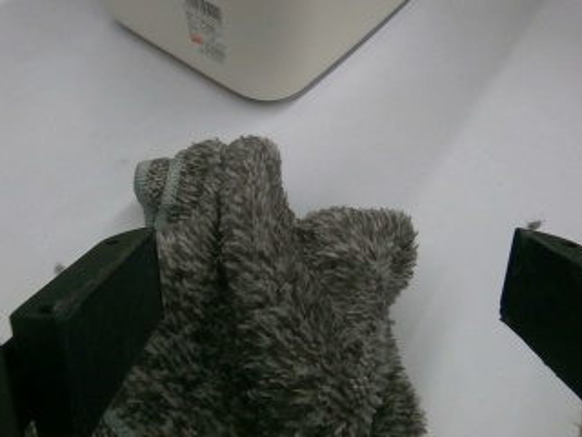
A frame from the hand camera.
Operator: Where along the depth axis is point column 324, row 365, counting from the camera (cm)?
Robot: 10.4 centimeters.
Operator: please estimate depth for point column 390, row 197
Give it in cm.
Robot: 22.2 centimeters.
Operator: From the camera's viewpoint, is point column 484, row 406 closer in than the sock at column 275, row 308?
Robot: No.
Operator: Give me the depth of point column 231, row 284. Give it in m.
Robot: 0.119 meters.
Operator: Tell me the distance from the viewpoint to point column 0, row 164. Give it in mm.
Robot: 216 millimeters.
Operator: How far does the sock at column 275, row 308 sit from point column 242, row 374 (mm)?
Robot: 22 millimeters.
